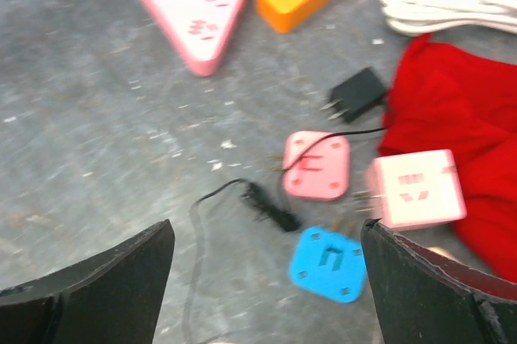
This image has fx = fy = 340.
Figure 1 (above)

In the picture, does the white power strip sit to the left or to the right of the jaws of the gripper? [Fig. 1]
right

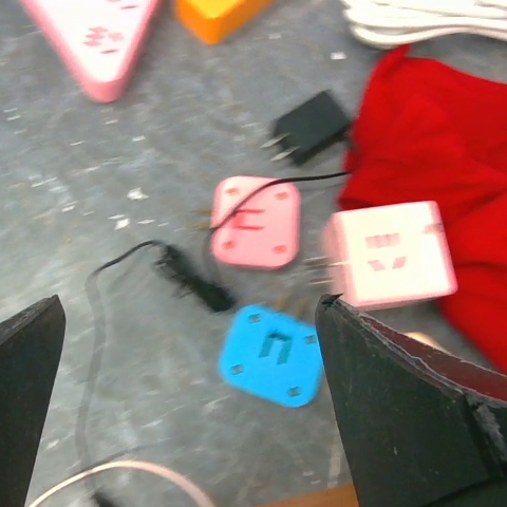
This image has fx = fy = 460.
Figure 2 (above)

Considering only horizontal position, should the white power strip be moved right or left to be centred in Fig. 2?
left

